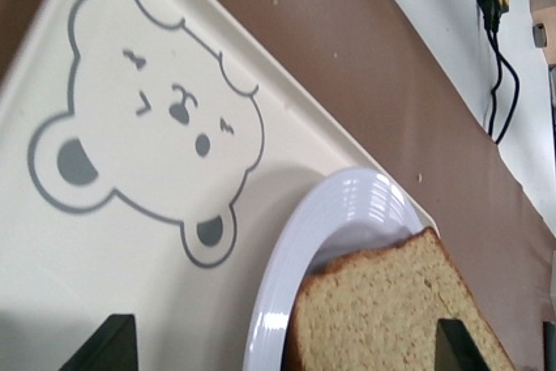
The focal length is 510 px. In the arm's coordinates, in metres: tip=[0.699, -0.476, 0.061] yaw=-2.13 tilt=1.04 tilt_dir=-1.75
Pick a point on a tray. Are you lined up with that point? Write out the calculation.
Tray: pixel (142, 158)
Where the gripper would land if lowered straight down: (156, 336)
Error right in the image ≈ -0.013 m
Error up in the image ≈ 0.070 m
Image right, in the arm's axes = (cos(yaw), sin(yaw)) = (cos(-2.13), sin(-2.13)) = (-0.531, -0.848)
Image up, in the arm's axes = (-sin(yaw), cos(yaw)) = (0.848, -0.531)
Move = error right × image right + error up × image up = -0.013 × (-0.531, -0.848) + 0.070 × (0.848, -0.531) = (0.066, -0.026) m
New position = tip + move = (0.699, -0.476) + (0.066, -0.026) = (0.765, -0.502) m
Length of the move = √(0.066² + (-0.026)²) = 0.071 m
Lined up (within 0.02 m)? 0.071 ≥ 0.02, so no
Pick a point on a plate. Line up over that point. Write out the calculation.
Plate: pixel (358, 208)
Where the gripper would land if lowered straight down: (156, 336)
Error right in the image ≈ 0.106 m
Error up in the image ≈ 0.058 m
Image right, in the arm's axes = (cos(yaw), sin(yaw)) = (cos(-2.13), sin(-2.13)) = (-0.531, -0.848)
Image up, in the arm's axes = (-sin(yaw), cos(yaw)) = (0.848, -0.531)
Move = error right × image right + error up × image up = 0.106 × (-0.531, -0.848) + 0.058 × (0.848, -0.531) = (-0.007, -0.121) m
New position = tip + move = (0.699, -0.476) + (-0.007, -0.121) = (0.692, -0.597) m
Length of the move = √((-0.007)² + (-0.121)²) = 0.121 m
Lined up already (within 0.02 m)? 0.121 ≥ 0.02, so no
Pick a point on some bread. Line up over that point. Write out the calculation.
Bread: pixel (363, 319)
Where the gripper would land if lowered straight down: (156, 336)
Error right in the image ≈ 0.092 m
Error up in the image ≈ 0.001 m
Image right, in the arm's axes = (cos(yaw), sin(yaw)) = (cos(-2.13), sin(-2.13)) = (-0.531, -0.848)
Image up, in the arm's axes = (-sin(yaw), cos(yaw)) = (0.848, -0.531)
Move = error right × image right + error up × image up = 0.092 × (-0.531, -0.848) + 0.001 × (0.848, -0.531) = (-0.048, -0.079) m
New position = tip + move = (0.699, -0.476) + (-0.048, -0.079) = (0.651, -0.555) m
Length of the move = √((-0.048)² + (-0.079)²) = 0.092 m
Lined up already (within 0.02 m)? 0.092 ≥ 0.02, so no
